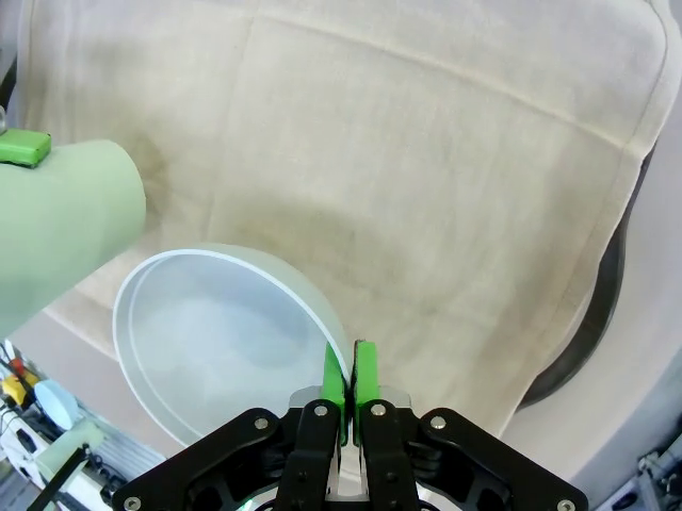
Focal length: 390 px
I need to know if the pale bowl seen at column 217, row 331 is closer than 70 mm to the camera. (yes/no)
No
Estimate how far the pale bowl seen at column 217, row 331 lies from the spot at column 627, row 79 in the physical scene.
225 mm
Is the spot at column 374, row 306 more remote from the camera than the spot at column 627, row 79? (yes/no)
Yes
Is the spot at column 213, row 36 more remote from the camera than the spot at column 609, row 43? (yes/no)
Yes
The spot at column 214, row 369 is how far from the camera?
179 mm
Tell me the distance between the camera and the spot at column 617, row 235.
142 mm
